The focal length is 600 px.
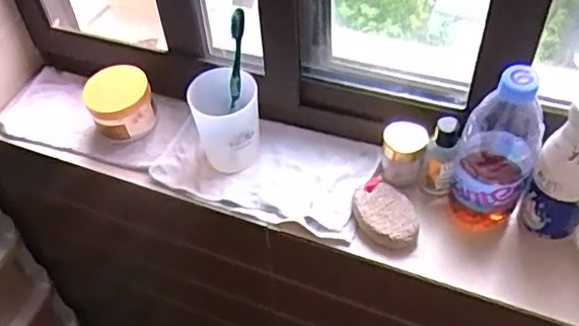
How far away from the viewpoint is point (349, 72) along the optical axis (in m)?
0.735

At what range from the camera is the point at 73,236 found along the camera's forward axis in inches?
39.69

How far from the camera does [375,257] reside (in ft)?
2.167

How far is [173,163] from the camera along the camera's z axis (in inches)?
29.65

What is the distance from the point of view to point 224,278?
34.73 inches

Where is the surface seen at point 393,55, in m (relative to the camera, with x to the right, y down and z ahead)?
(0.180, -0.187, 1.081)

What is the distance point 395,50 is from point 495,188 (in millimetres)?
513

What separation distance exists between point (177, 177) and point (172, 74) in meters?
0.157

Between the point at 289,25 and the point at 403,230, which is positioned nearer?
the point at 403,230

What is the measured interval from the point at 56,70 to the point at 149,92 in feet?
0.617

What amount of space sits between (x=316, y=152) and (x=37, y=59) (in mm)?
441

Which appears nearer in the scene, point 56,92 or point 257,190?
point 257,190

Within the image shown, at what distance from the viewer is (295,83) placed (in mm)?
752

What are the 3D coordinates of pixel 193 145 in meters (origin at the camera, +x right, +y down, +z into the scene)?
(-0.124, -0.023, 0.767)

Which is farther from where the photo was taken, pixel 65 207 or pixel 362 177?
pixel 65 207

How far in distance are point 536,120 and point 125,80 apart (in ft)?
1.580

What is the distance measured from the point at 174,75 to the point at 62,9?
208 mm

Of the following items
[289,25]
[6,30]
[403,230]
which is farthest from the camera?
[6,30]

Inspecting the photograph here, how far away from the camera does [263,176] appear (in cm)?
73.2

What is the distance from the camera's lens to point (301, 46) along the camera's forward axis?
0.724 m

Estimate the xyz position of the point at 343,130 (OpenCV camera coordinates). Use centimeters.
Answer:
(6.6, -4.1, 76.3)

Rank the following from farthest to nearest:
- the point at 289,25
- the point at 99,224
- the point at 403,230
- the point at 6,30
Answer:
the point at 99,224 > the point at 6,30 > the point at 289,25 > the point at 403,230

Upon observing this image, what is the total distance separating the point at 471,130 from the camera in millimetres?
619
